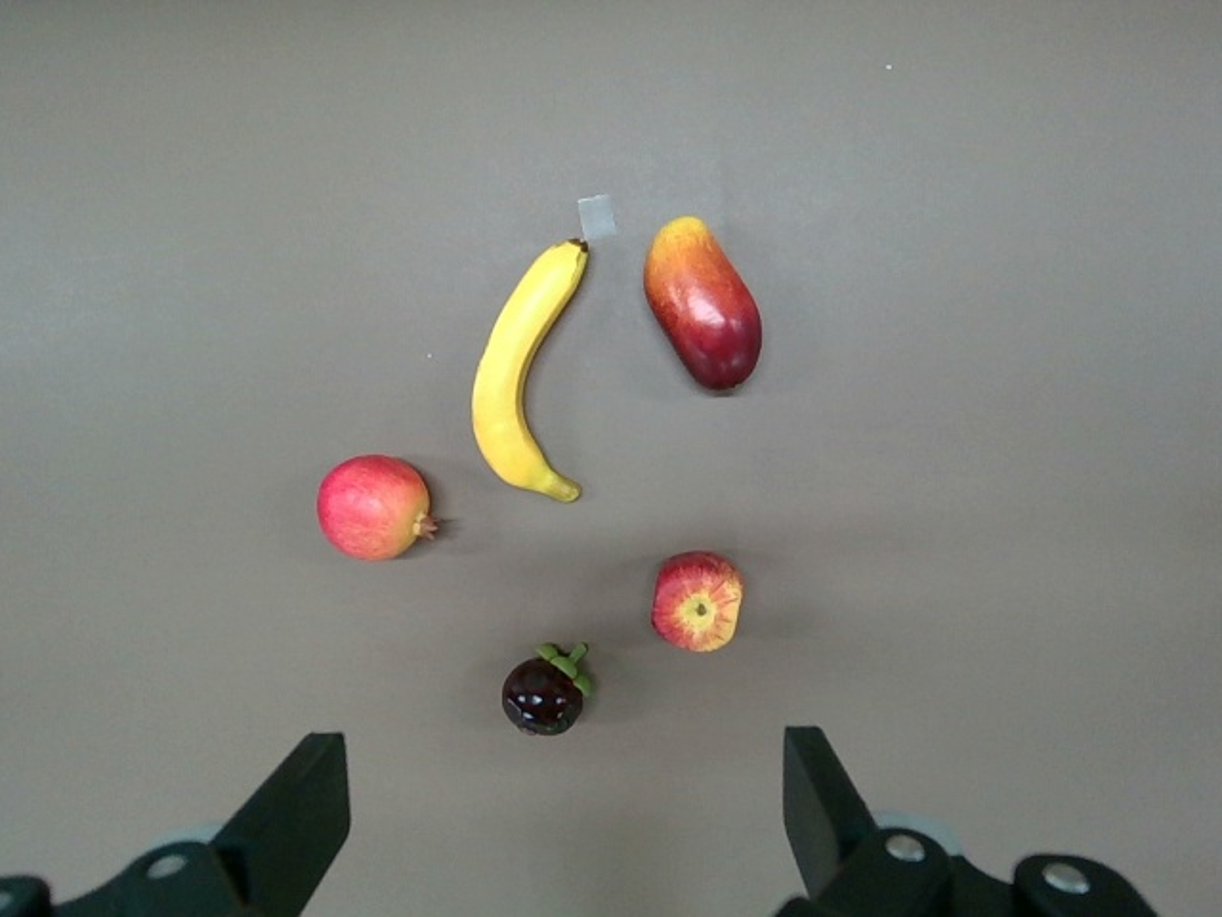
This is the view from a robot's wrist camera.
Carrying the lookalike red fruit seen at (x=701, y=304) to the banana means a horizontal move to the left in the frame.
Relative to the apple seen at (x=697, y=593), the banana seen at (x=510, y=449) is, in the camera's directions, 5 in left, 4 in up and 1 in forward.
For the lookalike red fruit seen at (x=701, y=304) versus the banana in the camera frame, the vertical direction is up.
